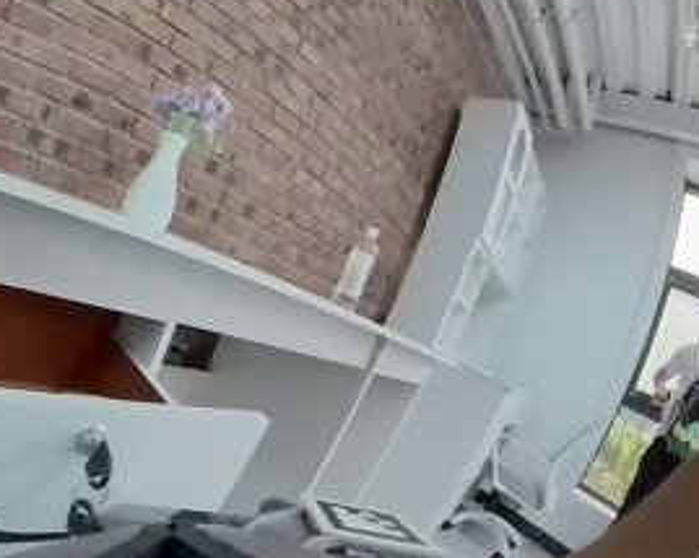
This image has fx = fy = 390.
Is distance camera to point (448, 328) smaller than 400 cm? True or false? True
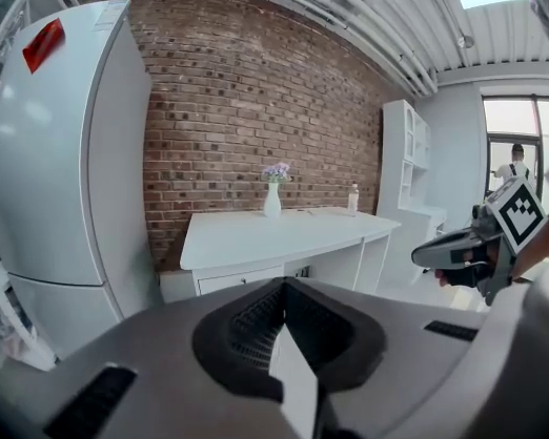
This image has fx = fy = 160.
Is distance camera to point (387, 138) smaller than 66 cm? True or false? False
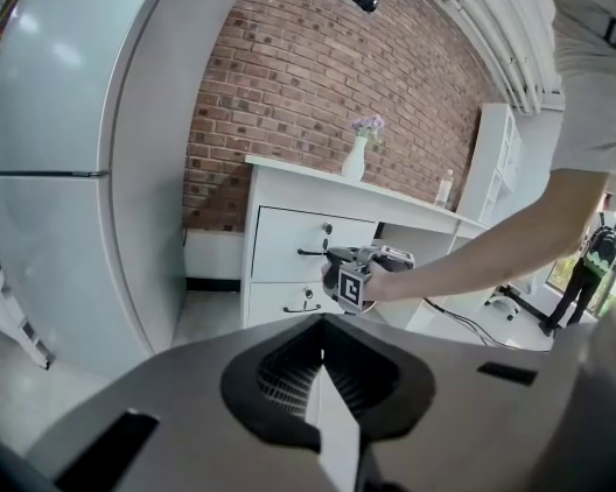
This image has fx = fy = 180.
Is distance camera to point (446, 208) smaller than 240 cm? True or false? True
